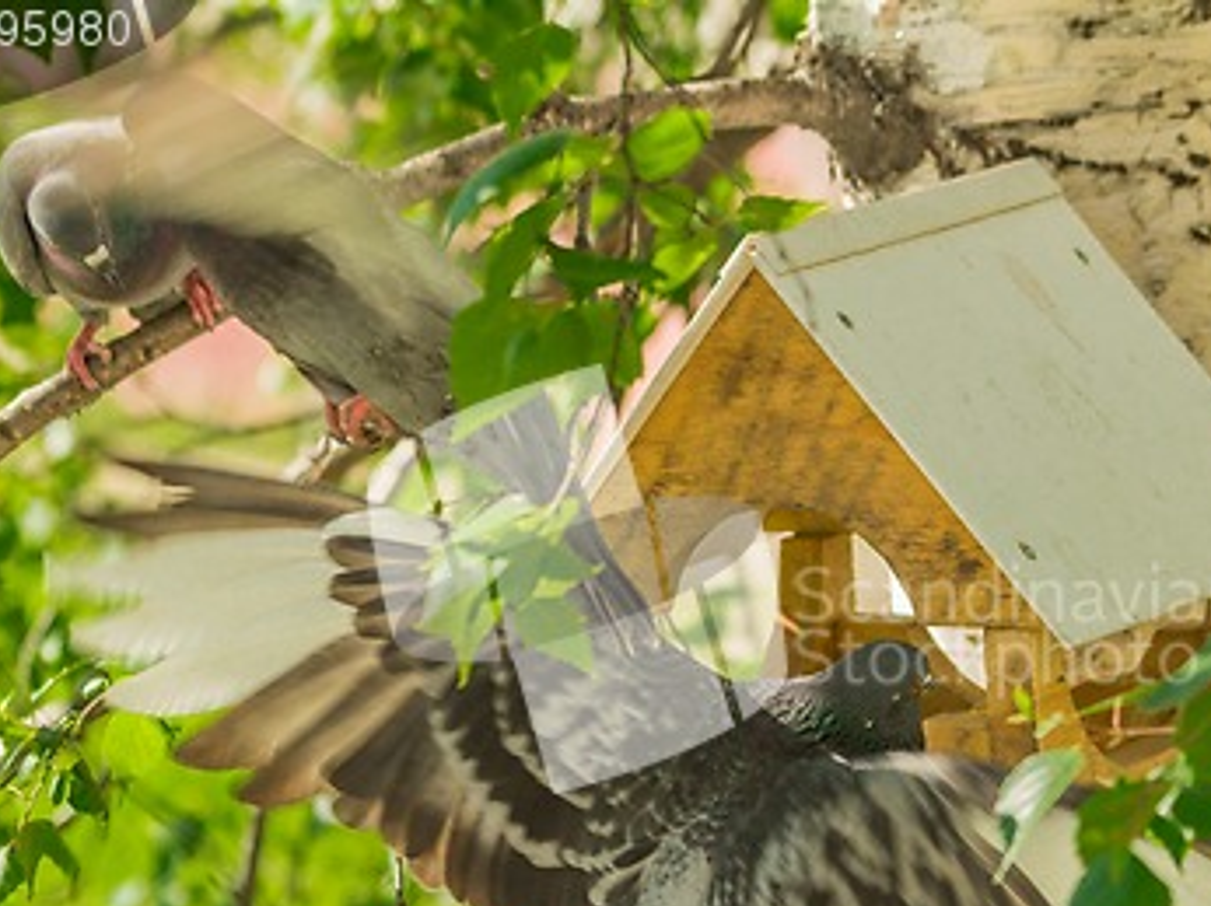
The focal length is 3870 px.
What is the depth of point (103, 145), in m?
1.979
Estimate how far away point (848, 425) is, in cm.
170.7
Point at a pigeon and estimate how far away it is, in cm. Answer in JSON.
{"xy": [698, 841], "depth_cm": 171.4}
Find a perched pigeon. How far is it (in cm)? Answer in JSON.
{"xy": [302, 253], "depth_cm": 183.0}
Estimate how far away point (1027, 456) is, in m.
1.647
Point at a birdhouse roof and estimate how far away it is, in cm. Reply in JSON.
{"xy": [1023, 393], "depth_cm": 167.7}
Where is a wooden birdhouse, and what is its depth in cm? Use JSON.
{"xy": [967, 459], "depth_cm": 162.7}
